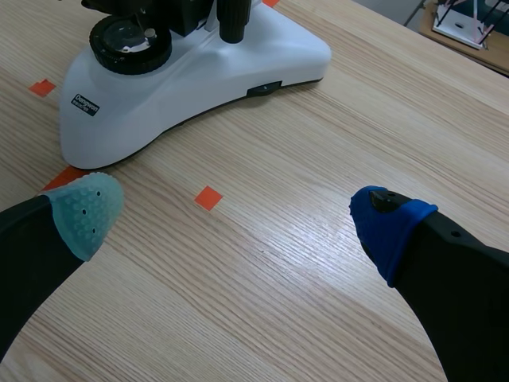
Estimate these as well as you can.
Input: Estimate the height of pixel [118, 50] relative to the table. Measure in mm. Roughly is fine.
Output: 86 mm.
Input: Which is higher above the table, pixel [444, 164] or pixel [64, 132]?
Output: Pixel [64, 132].
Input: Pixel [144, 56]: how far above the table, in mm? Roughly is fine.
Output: 83 mm.
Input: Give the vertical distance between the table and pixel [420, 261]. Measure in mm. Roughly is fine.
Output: 192 mm.
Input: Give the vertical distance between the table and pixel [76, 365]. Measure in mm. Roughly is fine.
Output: 0 mm.
